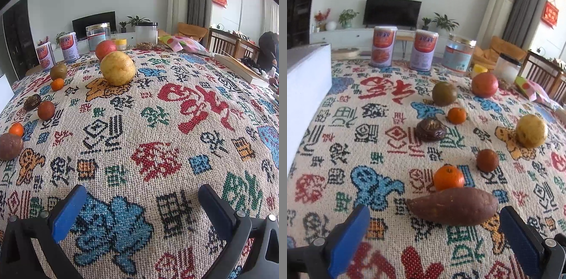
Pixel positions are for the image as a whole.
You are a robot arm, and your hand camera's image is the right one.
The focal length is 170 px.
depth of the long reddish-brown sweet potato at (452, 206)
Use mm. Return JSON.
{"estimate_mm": 145}
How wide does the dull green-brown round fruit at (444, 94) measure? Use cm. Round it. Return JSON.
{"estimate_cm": 5}
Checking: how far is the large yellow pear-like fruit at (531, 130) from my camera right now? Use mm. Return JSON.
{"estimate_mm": 258}
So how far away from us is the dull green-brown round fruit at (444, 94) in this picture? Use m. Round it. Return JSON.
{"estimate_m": 0.29}
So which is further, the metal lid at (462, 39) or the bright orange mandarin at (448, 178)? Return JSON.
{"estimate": "metal lid"}
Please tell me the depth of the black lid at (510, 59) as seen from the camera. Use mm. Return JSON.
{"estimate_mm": 434}
